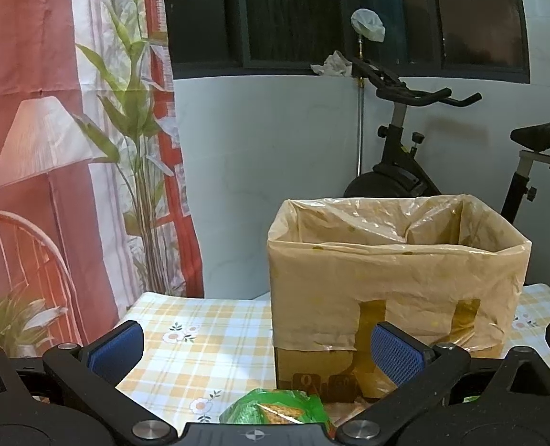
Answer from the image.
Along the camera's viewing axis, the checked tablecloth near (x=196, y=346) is 546 mm out.
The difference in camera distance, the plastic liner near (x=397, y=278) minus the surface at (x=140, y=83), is -376 mm.
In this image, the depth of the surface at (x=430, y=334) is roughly 357 mm.
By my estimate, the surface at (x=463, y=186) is 1461 mm from the camera.
